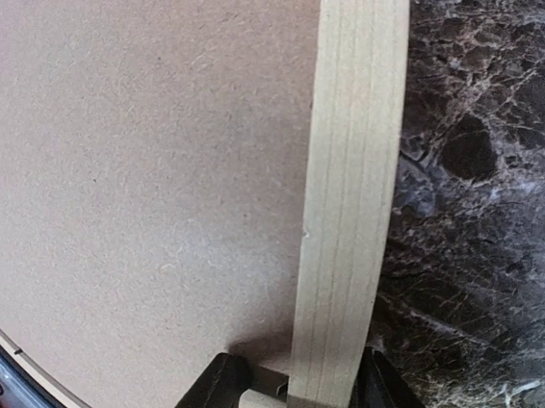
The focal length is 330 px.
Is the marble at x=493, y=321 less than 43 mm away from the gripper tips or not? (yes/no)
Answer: no
